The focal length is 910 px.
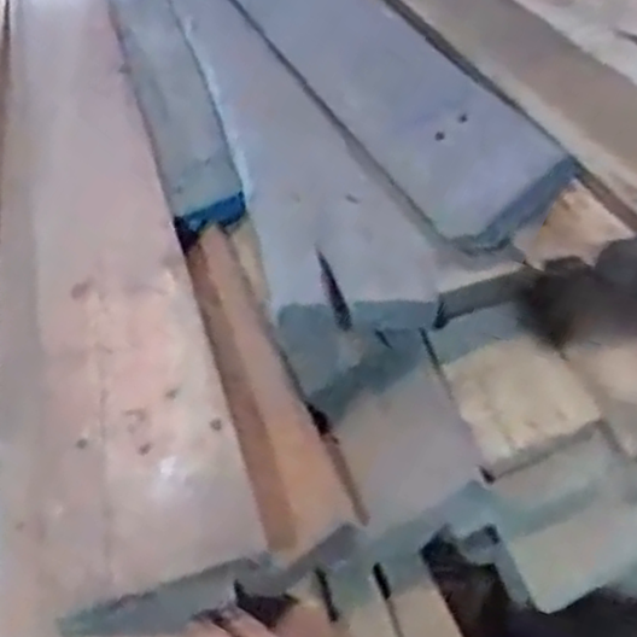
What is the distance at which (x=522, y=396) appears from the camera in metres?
0.621

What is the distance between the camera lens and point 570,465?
2.002 feet

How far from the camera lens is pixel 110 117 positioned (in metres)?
0.897

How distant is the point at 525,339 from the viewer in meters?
0.663

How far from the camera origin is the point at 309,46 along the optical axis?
0.881 m

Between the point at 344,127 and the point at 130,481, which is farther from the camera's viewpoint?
the point at 344,127

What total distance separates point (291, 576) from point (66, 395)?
0.189 metres

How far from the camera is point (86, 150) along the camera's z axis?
835 mm

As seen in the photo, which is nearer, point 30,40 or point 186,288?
point 186,288

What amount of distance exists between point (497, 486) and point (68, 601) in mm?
301

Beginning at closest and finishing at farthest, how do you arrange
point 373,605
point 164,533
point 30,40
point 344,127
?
1. point 164,533
2. point 373,605
3. point 344,127
4. point 30,40

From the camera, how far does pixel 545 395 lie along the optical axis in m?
0.618

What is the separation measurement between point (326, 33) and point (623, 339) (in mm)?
419

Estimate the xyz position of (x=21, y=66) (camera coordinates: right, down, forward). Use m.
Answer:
(-0.378, -0.320, 1.124)

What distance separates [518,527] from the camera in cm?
63.0

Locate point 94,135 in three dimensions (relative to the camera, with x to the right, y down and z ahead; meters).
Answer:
(-0.216, -0.176, 0.859)

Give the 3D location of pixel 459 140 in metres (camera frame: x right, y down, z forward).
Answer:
(0.102, -0.130, 0.672)

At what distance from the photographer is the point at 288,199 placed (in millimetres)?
665

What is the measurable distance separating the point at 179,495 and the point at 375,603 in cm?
15.5

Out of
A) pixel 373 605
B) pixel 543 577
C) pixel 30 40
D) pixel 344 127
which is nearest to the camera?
pixel 373 605

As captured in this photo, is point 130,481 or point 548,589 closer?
point 130,481

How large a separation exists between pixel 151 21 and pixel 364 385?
2.410ft
